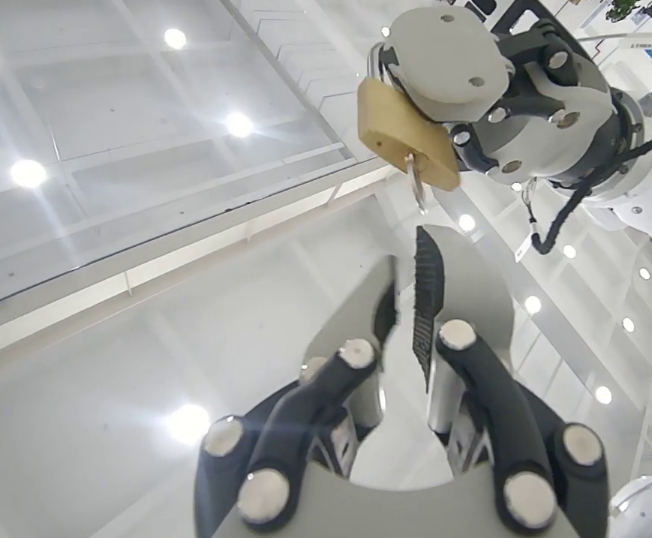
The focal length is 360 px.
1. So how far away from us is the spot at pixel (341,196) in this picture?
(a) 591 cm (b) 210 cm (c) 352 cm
c
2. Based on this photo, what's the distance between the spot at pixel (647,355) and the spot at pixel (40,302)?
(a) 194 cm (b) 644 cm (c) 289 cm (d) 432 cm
b
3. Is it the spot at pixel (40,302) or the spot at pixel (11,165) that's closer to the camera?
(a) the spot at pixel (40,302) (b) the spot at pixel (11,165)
a
